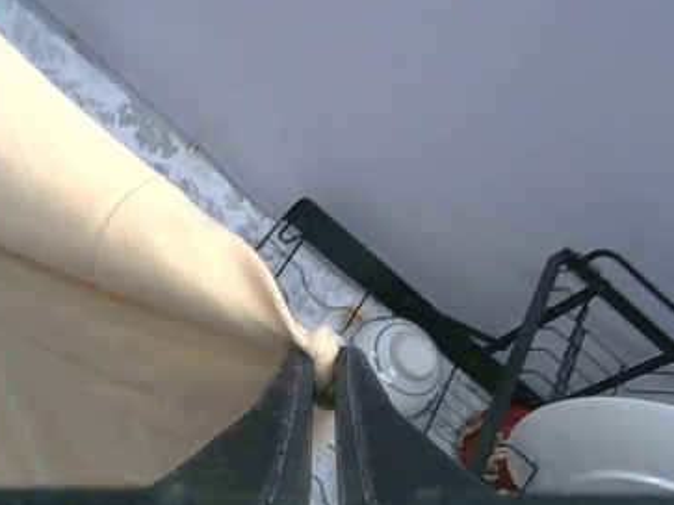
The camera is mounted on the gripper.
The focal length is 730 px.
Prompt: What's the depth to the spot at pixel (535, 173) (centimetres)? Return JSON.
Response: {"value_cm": 62.4}

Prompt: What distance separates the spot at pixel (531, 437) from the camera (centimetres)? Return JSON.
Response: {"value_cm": 47.3}

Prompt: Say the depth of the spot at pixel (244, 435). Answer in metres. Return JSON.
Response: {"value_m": 0.096}

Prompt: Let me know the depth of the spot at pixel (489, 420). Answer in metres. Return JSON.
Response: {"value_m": 0.496}

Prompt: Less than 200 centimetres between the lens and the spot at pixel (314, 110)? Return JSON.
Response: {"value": true}

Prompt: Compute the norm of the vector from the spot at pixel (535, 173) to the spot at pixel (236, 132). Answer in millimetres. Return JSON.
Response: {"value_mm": 320}

